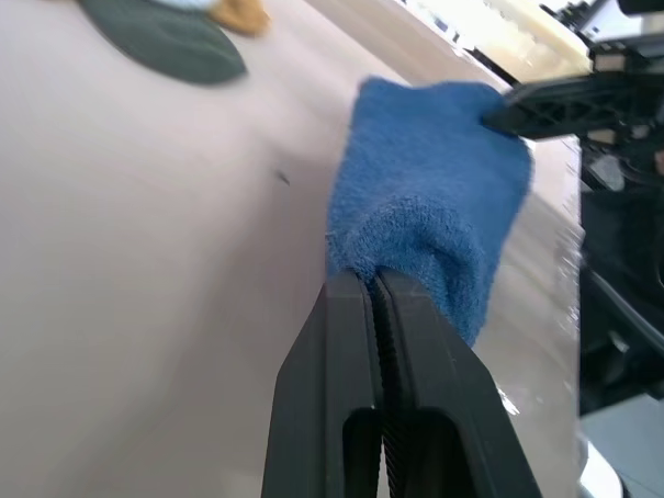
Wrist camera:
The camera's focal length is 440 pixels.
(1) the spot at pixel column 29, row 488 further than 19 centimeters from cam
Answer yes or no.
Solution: No
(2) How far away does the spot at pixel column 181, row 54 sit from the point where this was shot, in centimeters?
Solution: 21.9 centimeters
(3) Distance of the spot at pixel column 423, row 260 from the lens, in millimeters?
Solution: 106 millimeters
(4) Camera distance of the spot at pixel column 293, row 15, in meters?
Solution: 0.365 meters
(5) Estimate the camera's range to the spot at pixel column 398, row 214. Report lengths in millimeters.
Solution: 106 millimeters
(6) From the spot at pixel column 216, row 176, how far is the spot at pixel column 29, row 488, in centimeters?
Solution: 12.5 centimeters
